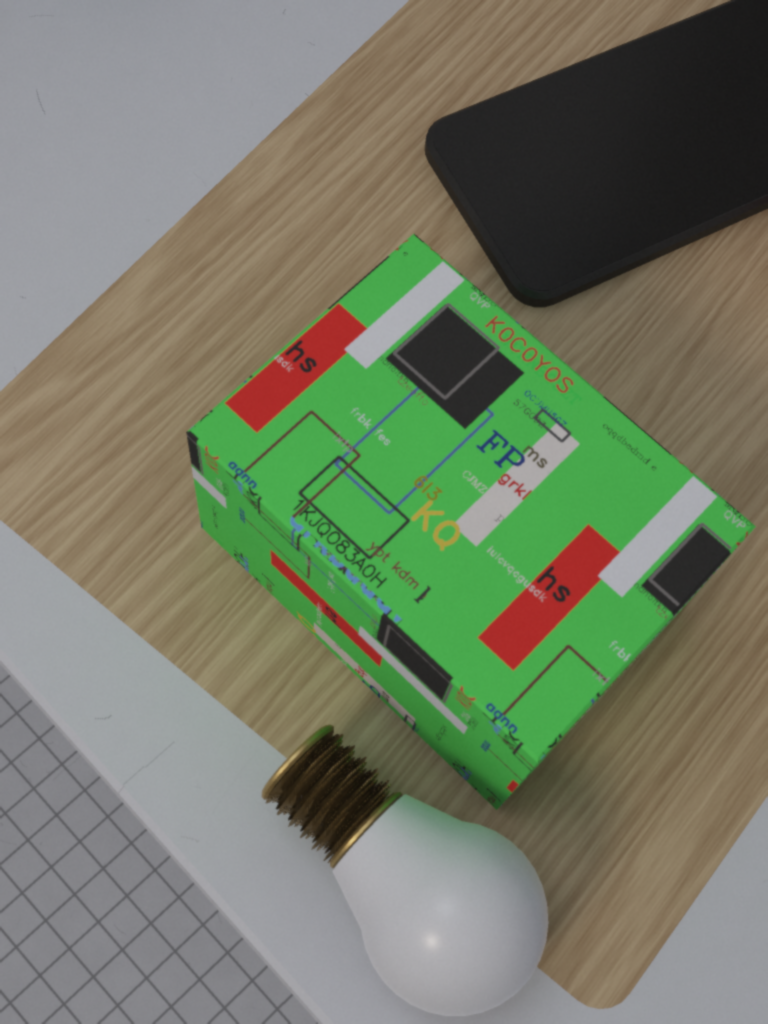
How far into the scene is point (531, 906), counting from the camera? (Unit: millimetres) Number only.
327
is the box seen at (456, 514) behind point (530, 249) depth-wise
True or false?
False
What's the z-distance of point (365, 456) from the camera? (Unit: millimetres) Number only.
335
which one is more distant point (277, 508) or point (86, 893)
point (86, 893)
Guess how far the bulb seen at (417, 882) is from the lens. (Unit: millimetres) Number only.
324
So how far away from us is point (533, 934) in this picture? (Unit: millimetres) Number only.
327
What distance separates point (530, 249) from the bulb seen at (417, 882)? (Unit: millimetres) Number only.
198
